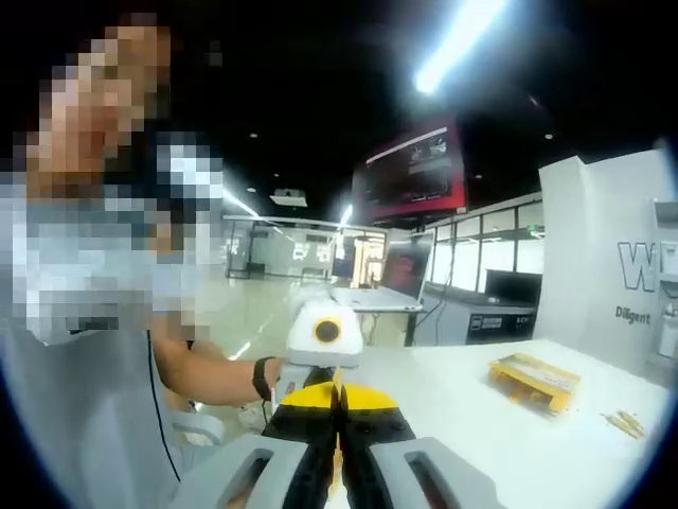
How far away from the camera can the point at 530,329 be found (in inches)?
79.77

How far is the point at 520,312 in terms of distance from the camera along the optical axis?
6.627 ft

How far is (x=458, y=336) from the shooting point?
2.04m

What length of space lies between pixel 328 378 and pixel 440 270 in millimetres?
5488

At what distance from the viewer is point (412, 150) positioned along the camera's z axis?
27.87 inches

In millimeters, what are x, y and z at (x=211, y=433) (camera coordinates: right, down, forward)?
(-298, 364, 360)

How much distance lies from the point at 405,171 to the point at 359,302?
513 millimetres

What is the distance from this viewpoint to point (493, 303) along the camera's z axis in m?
2.05

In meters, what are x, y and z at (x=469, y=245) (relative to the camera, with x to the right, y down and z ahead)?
(2.789, -0.654, 4.258)

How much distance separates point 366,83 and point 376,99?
239 millimetres

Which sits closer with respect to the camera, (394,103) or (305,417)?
(305,417)

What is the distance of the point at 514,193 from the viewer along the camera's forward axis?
2.84 m

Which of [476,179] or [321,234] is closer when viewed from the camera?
[476,179]

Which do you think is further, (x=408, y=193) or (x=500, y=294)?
(x=500, y=294)

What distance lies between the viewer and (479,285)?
384.9 cm

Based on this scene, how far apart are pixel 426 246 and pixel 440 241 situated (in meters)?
5.06

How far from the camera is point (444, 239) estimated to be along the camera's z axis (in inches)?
198.80

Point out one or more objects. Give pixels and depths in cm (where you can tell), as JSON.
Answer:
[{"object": "bench", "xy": [477, 424], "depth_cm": 27.2}, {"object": "pouch", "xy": [338, 477]}, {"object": "yellow sticks", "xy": [626, 423]}, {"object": "dark band", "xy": [262, 378]}, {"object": "yellow box", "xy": [534, 381]}]
